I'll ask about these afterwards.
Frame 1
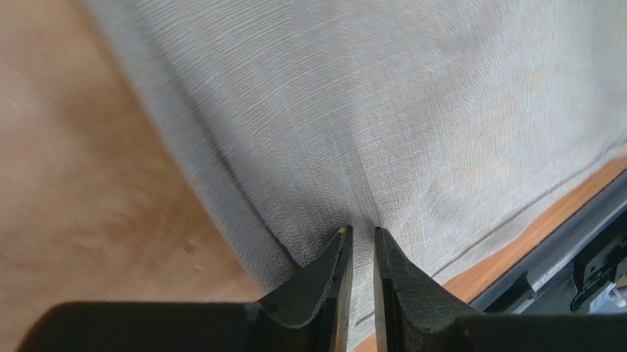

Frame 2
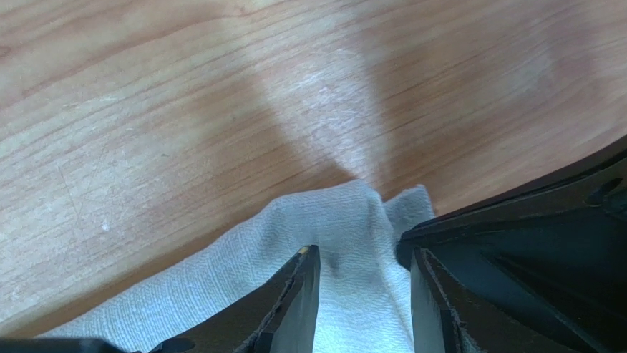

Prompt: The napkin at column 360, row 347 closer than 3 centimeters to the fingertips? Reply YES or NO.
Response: NO

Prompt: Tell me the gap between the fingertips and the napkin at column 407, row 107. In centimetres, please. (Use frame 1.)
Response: Around 5.3 centimeters, I'd say.

